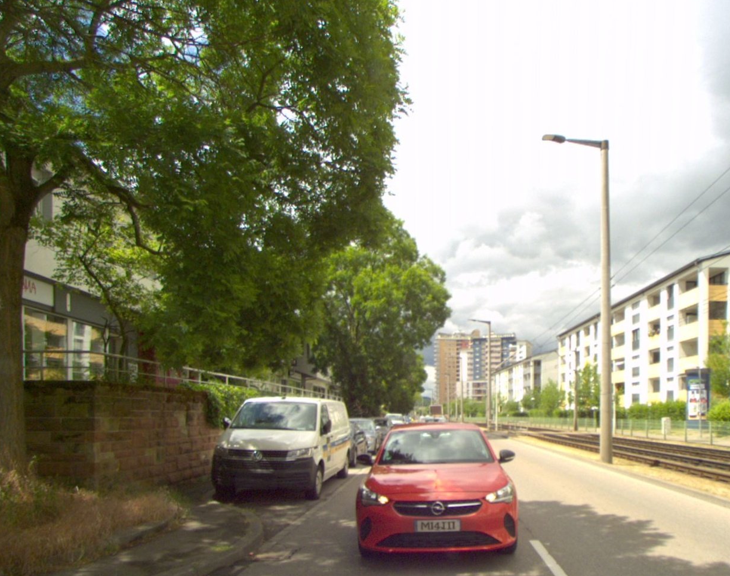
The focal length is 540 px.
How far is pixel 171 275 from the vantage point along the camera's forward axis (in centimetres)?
526

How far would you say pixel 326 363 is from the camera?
3621 centimetres

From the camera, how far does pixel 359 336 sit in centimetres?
3775

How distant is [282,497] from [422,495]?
16.1 ft

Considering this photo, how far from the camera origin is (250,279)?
18.6 ft

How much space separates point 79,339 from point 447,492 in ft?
42.7

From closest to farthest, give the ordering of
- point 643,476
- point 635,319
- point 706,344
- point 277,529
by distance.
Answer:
point 277,529 → point 643,476 → point 706,344 → point 635,319

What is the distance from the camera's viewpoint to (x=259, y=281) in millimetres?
5935

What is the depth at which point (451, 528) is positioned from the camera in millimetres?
4816

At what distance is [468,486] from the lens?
525 centimetres

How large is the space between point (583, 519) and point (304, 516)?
14.8 feet

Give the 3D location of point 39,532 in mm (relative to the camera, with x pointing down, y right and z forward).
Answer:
(2557, -3378, 5749)

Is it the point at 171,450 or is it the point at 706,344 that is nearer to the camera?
the point at 171,450

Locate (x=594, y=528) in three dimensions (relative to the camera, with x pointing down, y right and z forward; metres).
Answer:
(3.28, 3.20, 6.72)

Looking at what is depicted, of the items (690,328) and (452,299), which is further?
(690,328)

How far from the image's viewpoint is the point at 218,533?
273 inches

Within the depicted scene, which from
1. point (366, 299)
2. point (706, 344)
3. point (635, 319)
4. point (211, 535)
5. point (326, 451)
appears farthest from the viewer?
point (635, 319)

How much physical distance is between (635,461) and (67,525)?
1625cm

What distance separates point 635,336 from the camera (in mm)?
53895

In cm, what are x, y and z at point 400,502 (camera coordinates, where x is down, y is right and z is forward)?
(206, 33, 498)

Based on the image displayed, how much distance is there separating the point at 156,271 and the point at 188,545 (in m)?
3.34

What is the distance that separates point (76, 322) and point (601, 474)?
13.7 m
